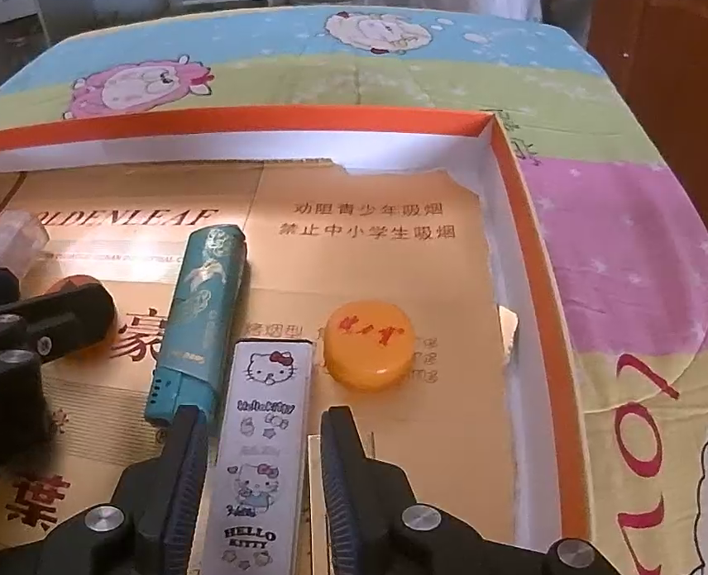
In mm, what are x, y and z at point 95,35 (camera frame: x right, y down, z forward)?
(-262, -270, 441)

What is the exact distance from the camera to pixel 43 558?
58mm

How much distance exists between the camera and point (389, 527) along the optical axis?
0.075 metres

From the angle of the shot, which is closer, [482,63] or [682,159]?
[482,63]

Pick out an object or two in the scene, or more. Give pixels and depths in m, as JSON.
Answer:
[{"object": "Hello Kitty case", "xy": [257, 455], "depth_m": 0.133}, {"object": "teal tube", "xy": [203, 315], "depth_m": 0.163}, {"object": "yellow-orange lid", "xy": [373, 344], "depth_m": 0.158}]

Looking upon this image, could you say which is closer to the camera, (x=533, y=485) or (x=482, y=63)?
(x=533, y=485)

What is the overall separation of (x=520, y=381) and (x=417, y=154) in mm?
119

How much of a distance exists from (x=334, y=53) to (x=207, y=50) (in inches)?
4.23

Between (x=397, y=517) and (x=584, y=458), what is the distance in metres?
0.063

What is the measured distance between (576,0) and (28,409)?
153.4cm

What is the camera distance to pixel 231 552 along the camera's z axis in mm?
115

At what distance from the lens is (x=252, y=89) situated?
31.2cm

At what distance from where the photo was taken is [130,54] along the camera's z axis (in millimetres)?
382

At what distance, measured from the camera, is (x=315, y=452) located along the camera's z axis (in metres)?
0.137

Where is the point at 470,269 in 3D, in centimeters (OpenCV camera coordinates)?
(4.5, -0.7, 19.5)

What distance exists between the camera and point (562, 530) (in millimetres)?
113

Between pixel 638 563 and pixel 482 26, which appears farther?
pixel 482 26

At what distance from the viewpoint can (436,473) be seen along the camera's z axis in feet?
0.470
